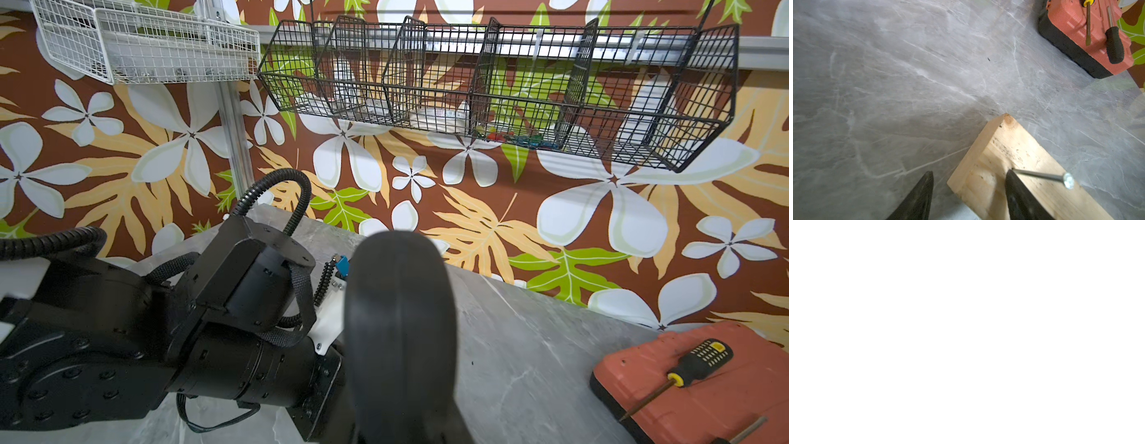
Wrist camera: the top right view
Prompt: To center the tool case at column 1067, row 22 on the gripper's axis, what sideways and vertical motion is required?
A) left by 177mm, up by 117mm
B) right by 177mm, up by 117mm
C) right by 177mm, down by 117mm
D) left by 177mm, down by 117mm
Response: B)

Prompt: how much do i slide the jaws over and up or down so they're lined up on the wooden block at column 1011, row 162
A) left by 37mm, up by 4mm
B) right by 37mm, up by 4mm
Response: B)

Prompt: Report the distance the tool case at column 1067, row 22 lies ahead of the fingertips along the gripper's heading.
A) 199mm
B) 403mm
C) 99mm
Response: A)

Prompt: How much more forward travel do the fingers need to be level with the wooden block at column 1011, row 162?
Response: 11mm

